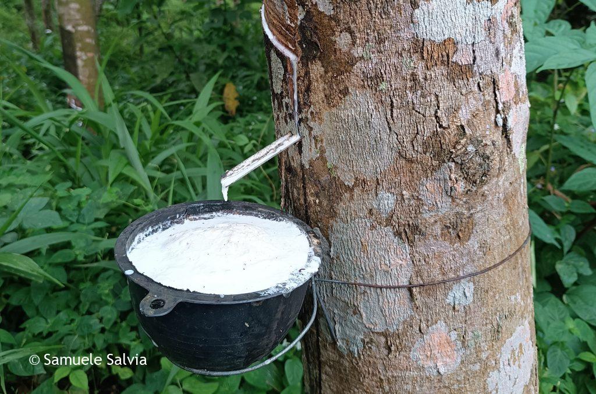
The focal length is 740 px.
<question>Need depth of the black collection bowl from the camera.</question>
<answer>53.6 cm</answer>
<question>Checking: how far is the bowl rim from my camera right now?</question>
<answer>65.3 cm</answer>
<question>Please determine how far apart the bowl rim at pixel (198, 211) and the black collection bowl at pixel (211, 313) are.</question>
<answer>14.0 cm</answer>
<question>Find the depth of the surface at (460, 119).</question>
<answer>57.9 cm</answer>
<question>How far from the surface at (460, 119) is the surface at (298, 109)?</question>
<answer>13.3 cm</answer>
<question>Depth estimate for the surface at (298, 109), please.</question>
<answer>62.0 cm</answer>
